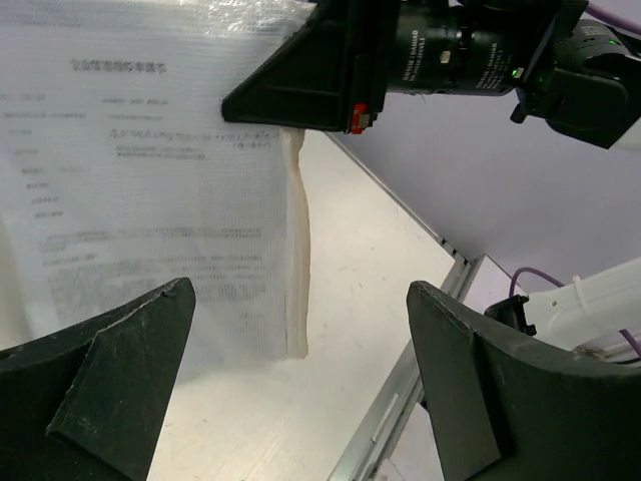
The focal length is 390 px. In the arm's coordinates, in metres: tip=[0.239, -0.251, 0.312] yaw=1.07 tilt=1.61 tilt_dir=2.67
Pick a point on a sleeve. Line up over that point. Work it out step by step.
Sleeve: at (151, 200)
Where the gripper would land: (158, 460)
Error right in the picture ≈ -0.071 m
Error up in the picture ≈ 0.119 m
Picture right, in the arm's axes = (cos(yaw), sin(yaw)) = (cos(1.07), sin(1.07)) = (0.480, 0.877)
Picture up, in the arm's axes = (-sin(yaw), cos(yaw)) = (-0.877, 0.480)
Move = error right * picture right + error up * picture up = -0.071 * (0.480, 0.877) + 0.119 * (-0.877, 0.480) = (-0.138, -0.005) m
Target = tip + move = (0.239, -0.251) + (-0.138, -0.005) = (0.101, -0.256) m
Length of the move = sqrt((-0.138)^2 + (-0.005)^2) = 0.138 m
Lined up before moving (within 0.02 m)? 0.138 >= 0.02, so no
